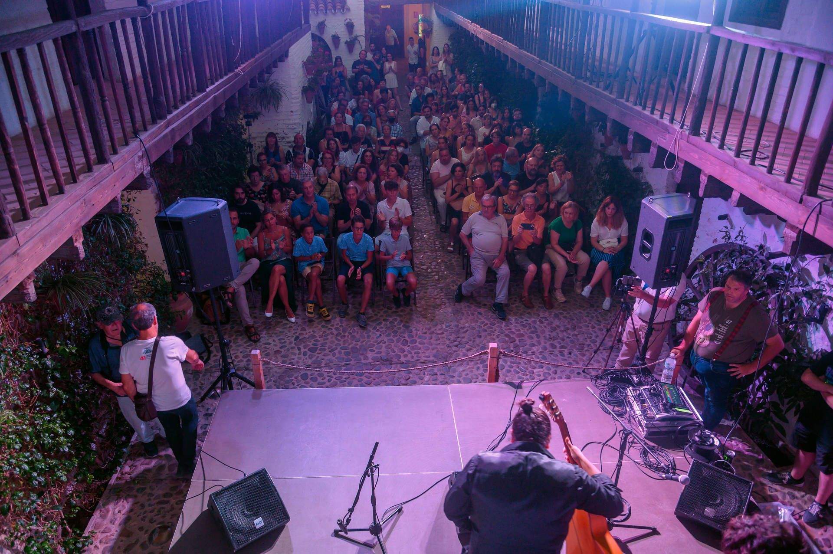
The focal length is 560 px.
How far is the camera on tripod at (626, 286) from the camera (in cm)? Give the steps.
Edges: (614, 294), (639, 278)
Actual size across the line of sight ≈ 29.6 cm
Size in the image = √((639 - 614)² + (294 - 278)²) = 30 px
Depth = focal length × actual size / size in the image = 560 × 29.6 / 30 = 552.5 cm
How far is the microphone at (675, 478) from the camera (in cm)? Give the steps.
Edges: (662, 477), (689, 478)
Actual size across the line of sight ≈ 19.0 cm
Size in the image = √((689 - 662)² + (478 - 477)²) = 27 px
Depth = focal length × actual size / size in the image = 560 × 19.0 / 27 = 394.1 cm
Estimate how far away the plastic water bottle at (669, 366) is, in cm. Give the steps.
Edges: (673, 353), (665, 383)
Actual size across the line of sight ≈ 27.3 cm
Size in the image = √((673 - 665)² + (383 - 353)²) = 31 px
Depth = focal length × actual size / size in the image = 560 × 27.3 / 31 = 493.2 cm
